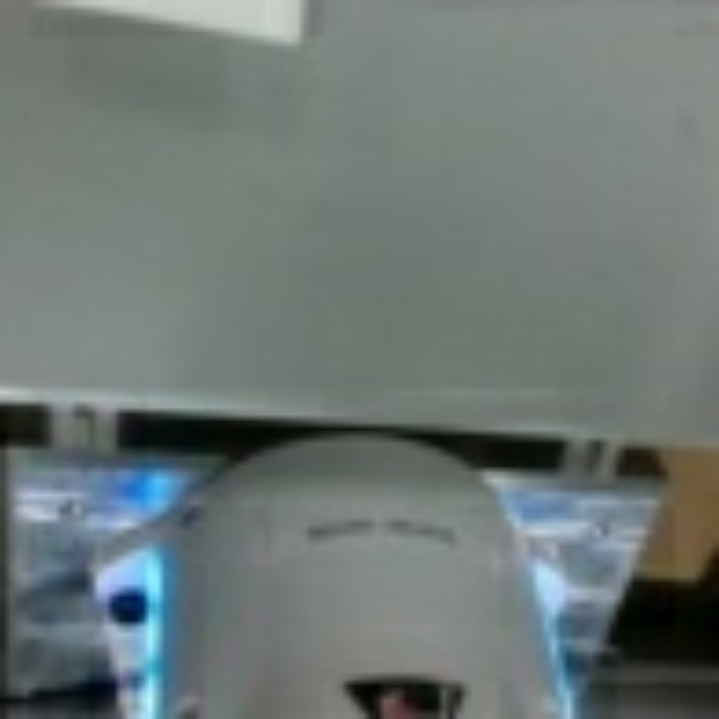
[INFO] the point at (77, 671) range from camera: 457 millimetres
[INFO] camera depth of the point at (663, 179): 242 millimetres
[INFO] depth to the point at (47, 414): 395 millimetres
